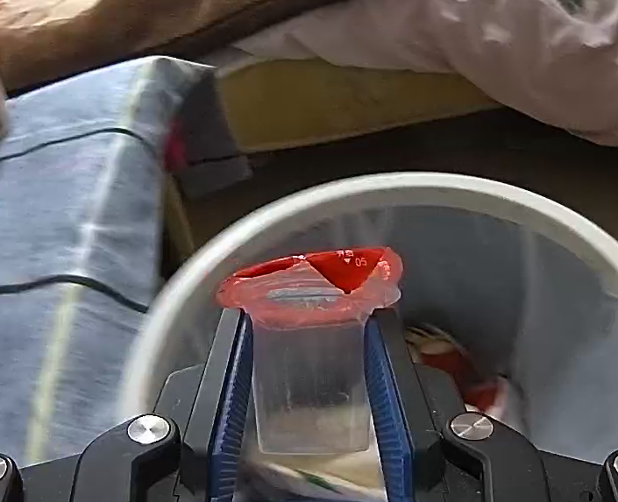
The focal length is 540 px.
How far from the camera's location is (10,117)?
46.3cm

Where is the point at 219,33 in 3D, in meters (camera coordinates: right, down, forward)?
(-0.126, -0.302, 0.706)

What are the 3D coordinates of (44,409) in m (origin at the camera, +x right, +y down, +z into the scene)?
(-0.120, 0.075, 0.220)

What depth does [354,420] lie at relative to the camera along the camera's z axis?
5.33 inches

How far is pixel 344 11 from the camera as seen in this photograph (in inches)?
27.13

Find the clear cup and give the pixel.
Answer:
[309, 367]

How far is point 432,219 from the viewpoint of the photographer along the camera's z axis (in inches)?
11.66

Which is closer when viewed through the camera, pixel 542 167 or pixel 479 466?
pixel 479 466

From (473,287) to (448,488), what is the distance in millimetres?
250

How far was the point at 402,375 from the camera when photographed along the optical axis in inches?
3.82

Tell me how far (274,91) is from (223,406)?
28.41 inches

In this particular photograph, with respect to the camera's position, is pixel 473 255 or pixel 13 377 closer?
pixel 13 377

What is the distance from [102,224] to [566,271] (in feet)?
0.889

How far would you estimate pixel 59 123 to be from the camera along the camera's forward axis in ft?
1.410

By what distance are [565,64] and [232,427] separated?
0.787m

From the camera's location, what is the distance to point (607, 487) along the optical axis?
0.066 m

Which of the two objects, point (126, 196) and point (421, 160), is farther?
point (421, 160)

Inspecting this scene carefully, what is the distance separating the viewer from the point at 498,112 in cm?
85.2
